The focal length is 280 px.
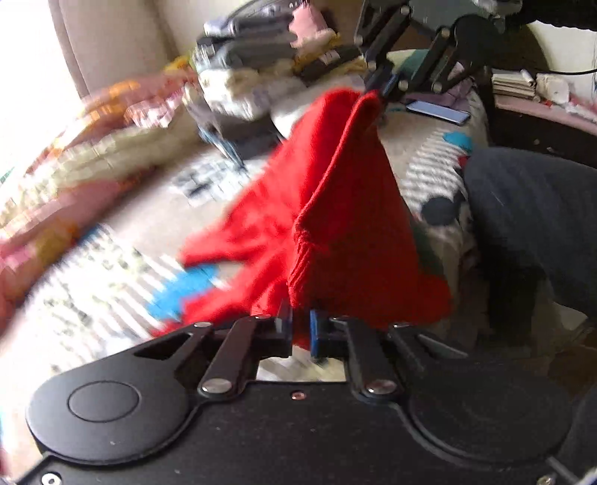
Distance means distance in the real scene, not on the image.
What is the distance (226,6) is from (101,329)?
1717 mm

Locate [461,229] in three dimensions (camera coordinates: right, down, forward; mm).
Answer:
(220, -14, 335)

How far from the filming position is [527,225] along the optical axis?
0.291 metres

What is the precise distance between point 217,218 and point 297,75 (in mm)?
449

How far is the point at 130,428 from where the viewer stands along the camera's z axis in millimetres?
40

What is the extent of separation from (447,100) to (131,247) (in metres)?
0.861

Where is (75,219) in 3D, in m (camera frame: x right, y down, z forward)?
(-0.636, -0.058, 0.595)

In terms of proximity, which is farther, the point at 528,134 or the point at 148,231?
the point at 528,134

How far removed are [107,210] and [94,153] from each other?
191 mm

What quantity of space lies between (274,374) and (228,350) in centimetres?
17.8

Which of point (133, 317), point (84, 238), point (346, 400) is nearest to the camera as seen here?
point (346, 400)

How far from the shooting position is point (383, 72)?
0.198 metres

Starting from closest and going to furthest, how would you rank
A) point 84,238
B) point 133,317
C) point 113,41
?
1. point 133,317
2. point 84,238
3. point 113,41

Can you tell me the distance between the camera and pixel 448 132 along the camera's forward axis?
509mm

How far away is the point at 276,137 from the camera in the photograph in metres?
0.612

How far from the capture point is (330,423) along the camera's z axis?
1.92 inches

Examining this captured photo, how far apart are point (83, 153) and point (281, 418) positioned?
0.965 metres

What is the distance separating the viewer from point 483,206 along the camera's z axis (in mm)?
353

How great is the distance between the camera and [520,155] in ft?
1.041

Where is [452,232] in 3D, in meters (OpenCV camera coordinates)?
(0.194, -0.010, 0.317)

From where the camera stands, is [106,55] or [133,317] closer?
[133,317]

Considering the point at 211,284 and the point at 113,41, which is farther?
the point at 113,41

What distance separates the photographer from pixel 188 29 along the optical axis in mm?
1368
